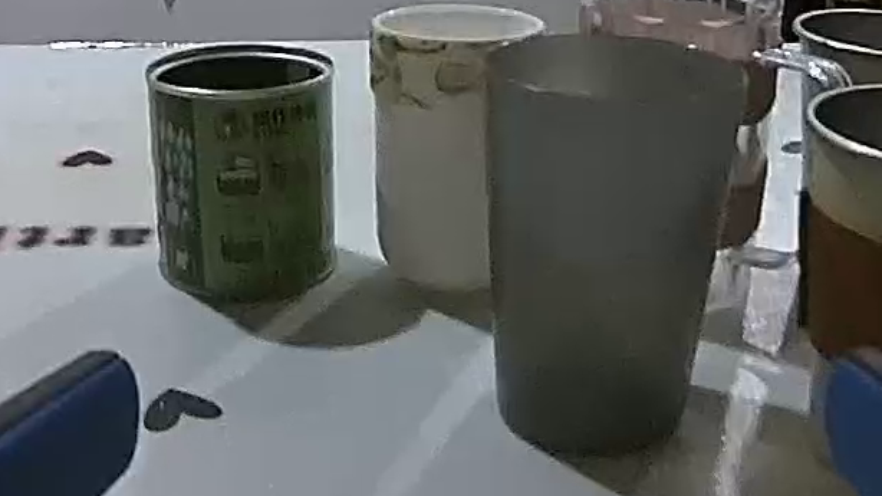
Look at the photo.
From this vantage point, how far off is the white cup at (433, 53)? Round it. Somewhere near 36 cm.
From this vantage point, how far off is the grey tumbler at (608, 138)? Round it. Somewhere near 27 cm.
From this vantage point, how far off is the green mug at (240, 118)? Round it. Somewhere near 37 cm.
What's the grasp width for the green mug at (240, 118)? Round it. Somewhere near 7 cm.
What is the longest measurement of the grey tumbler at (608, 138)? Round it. About 12 cm, I think.
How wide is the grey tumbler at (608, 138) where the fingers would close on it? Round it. About 6 cm, judging by the image.
